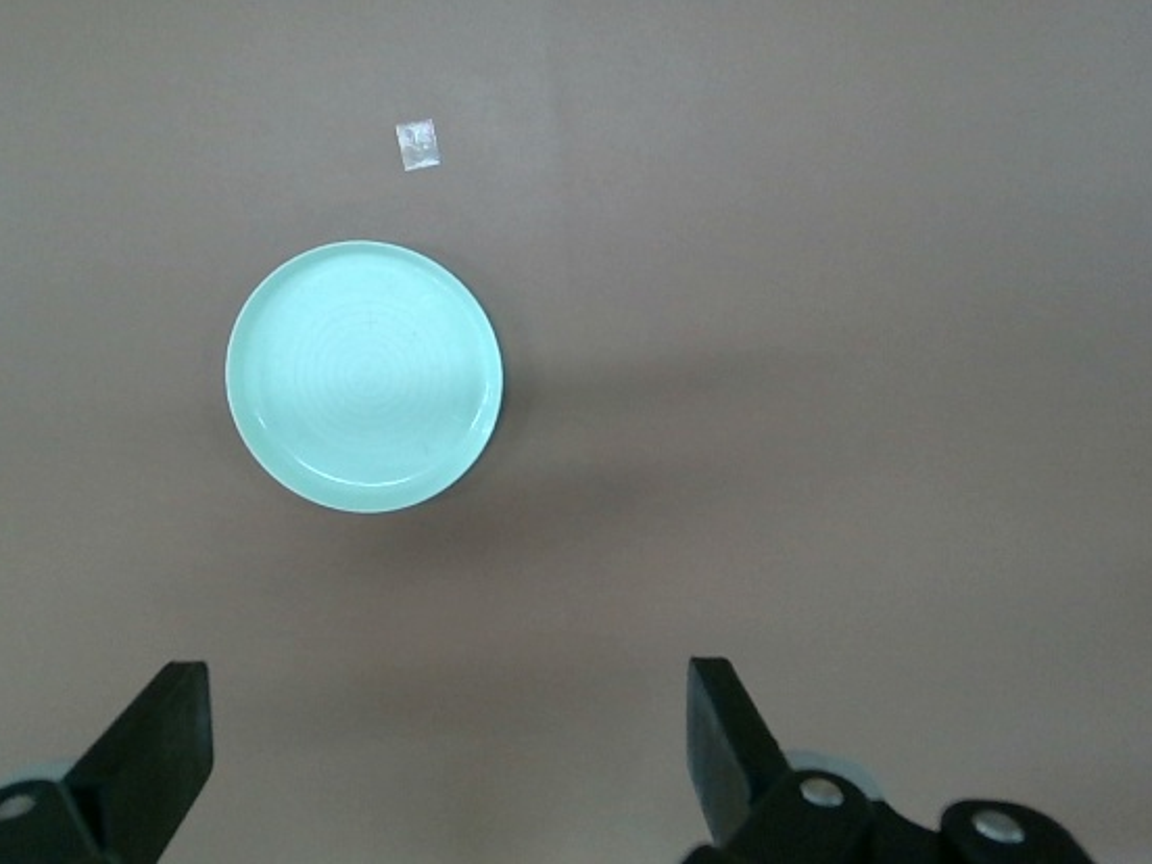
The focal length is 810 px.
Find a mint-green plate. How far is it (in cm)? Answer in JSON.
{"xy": [362, 362], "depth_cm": 55.0}
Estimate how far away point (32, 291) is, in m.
0.539
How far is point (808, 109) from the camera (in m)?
0.525
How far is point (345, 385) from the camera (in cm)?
55.3
